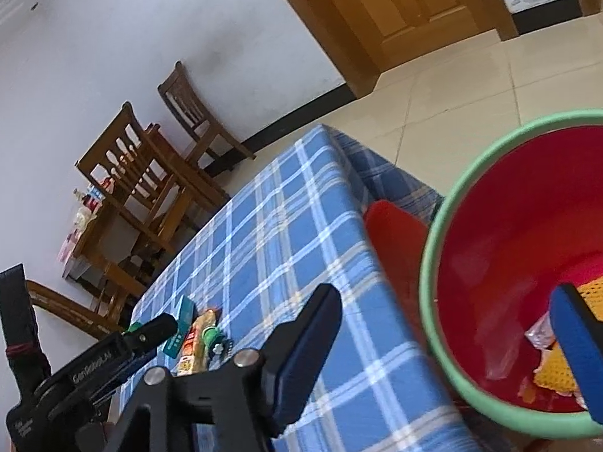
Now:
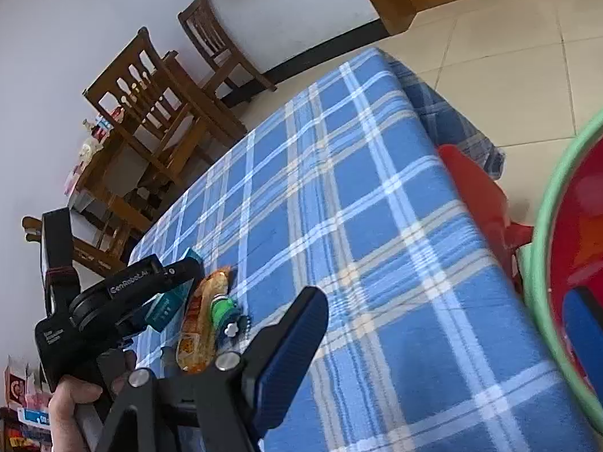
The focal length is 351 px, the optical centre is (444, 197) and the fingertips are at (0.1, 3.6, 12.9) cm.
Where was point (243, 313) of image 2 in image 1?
[227, 337]
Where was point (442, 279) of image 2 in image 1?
[350, 294]
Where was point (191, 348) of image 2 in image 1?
[188, 367]
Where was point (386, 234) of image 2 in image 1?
[318, 269]
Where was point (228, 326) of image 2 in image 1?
[215, 346]
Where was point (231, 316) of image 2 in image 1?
[218, 339]
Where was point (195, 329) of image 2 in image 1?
[191, 353]
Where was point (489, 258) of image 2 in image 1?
[379, 277]
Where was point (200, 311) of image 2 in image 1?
[195, 339]
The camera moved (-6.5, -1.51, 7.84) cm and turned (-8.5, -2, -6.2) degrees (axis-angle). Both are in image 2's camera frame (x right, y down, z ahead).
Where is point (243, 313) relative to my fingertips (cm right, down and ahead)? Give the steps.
Same point in image 1: (227, 337)
Lens distortion: too large to triangulate
Depth by eye ~ 22.6 cm
Right of the camera ~ -15.4 cm
Down from the camera ~ 8.8 cm
Offset = (right, down, depth) - fingertips = (-15.4, 8.8, 22.6) - (0.1, 3.6, 12.9) = (-15.5, 5.2, 9.7) cm
Between the fingers? no
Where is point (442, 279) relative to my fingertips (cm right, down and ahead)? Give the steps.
Same point in image 1: (350, 294)
Lens distortion: too large to triangulate
Depth by eye ~ 17.7 cm
Right of the camera = (x - centre x) * depth / focal length = (442 - 444) * 17.7 / 351 = -0.1 cm
Down from the camera = (y - centre y) * depth / focal length = (279 - 197) * 17.7 / 351 = 4.1 cm
Offset = (right, down, depth) - fingertips = (-0.1, 4.1, 17.7) - (0.1, 3.6, 12.9) = (-0.2, 0.5, 4.8) cm
Between the fingers? no
